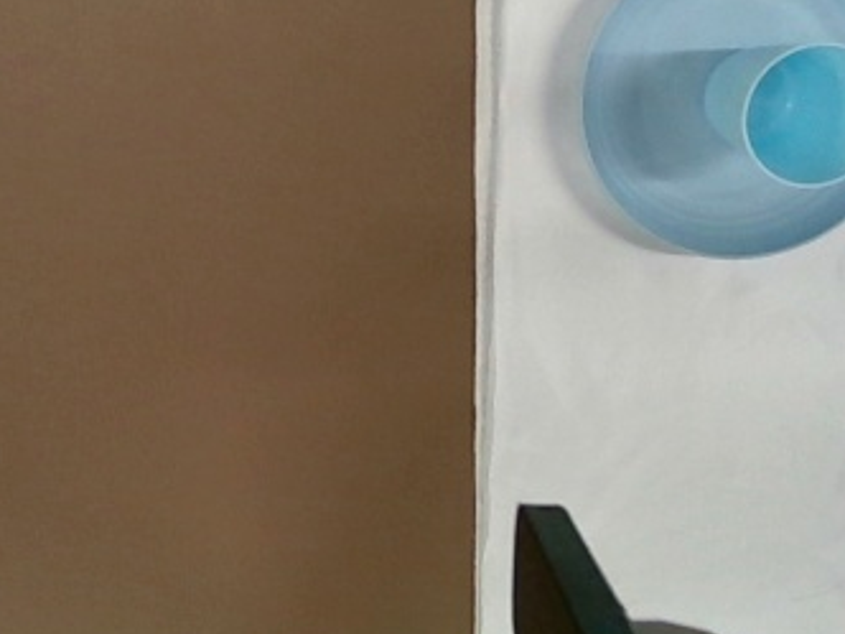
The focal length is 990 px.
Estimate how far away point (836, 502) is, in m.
0.649
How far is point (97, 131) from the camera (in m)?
0.621
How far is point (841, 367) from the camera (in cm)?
63.0
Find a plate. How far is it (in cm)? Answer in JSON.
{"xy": [655, 115], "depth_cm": 59.7}
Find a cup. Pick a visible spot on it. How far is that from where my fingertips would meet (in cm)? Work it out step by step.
Where the fingertips would meet: at (223, 562), depth ≈ 16.4 cm
Cup: at (813, 110), depth ≈ 55.2 cm
Forward = object depth − fingertip depth = 55.2 − 16.4 = 38.8 cm
Right of the fingertips ≈ 30.7 cm
Down from the fingertips ≈ -10.6 cm
Distance = √(forward² + right² + down²) = √(38.8² + 30.7² + (-10.6)²) = 50.6 cm
